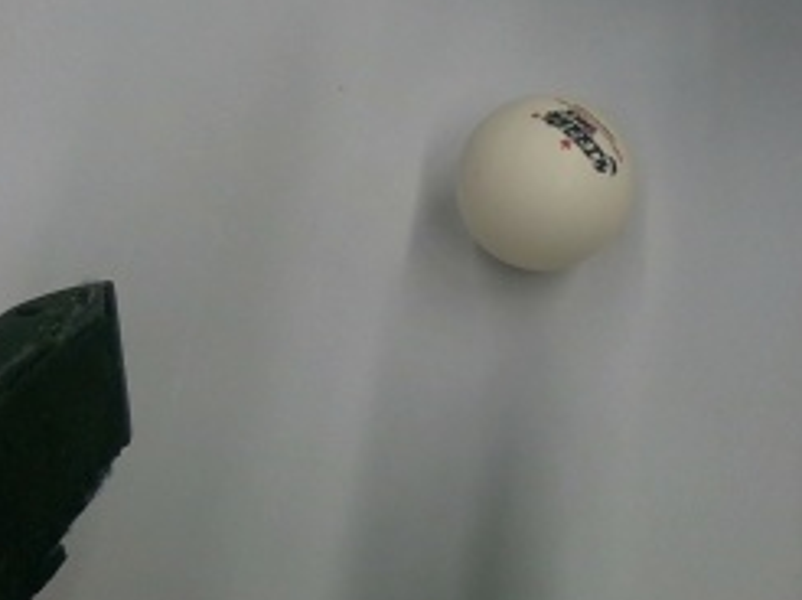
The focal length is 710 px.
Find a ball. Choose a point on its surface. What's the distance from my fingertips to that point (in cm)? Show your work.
Where the fingertips would meet: at (468, 308), depth ≈ 11.4 cm
Ball: at (546, 177), depth ≈ 14.7 cm
Ahead = object depth − fingertip depth = 14.7 − 11.4 = 3.3 cm
Right of the fingertips ≈ 1.9 cm
Down from the fingertips ≈ -2.5 cm
Total distance = √(ahead² + right² + down²) = √(3.3² + 1.9² + (-2.5)²) = 4.6 cm
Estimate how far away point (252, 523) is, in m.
0.161
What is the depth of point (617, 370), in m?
0.171
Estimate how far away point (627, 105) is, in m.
0.199
